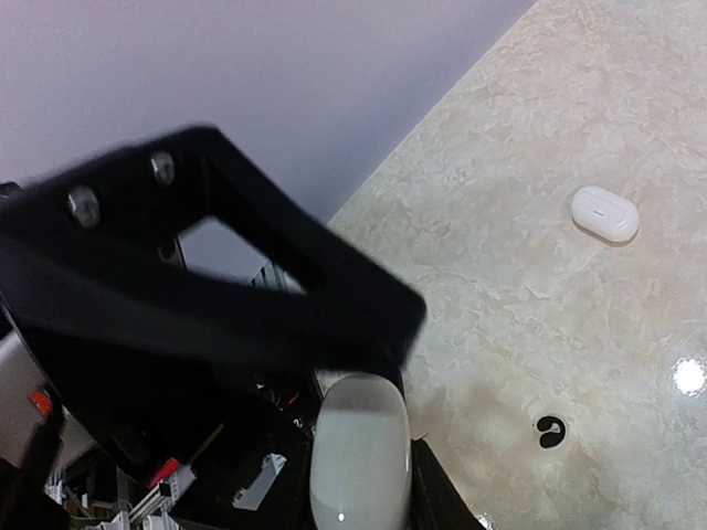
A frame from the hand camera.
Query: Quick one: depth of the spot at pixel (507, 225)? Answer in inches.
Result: 14.1 in
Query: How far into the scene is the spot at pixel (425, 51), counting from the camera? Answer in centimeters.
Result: 49.3 cm
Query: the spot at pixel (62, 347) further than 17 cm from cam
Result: no
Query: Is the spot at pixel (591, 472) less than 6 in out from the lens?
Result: no
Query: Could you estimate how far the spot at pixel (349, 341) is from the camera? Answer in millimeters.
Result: 49 mm
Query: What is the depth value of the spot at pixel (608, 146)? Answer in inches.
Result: 11.9 in
